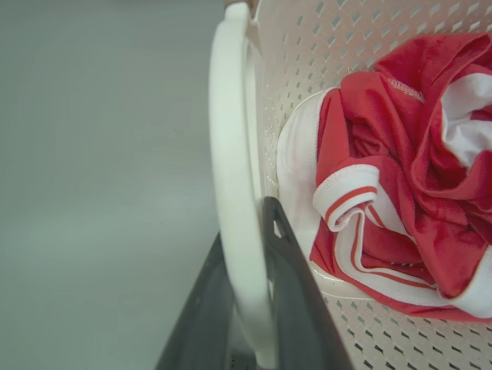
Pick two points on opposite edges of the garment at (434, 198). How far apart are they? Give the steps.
True size ~ 19.0 cm
Opposite edges: (434, 35), (434, 316)
Size in the image = 316 - 35 = 281 px
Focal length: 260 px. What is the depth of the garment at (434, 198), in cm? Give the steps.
Depth = focal length * true size / size in the image = 260 * 19.0 / 281 = 17.6 cm
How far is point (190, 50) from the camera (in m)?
0.374
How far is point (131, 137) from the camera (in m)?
0.364
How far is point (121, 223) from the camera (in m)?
0.347
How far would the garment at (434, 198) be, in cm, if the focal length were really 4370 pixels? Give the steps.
Depth = focal length * true size / size in the image = 4370 * 19.0 / 281 = 295.5 cm
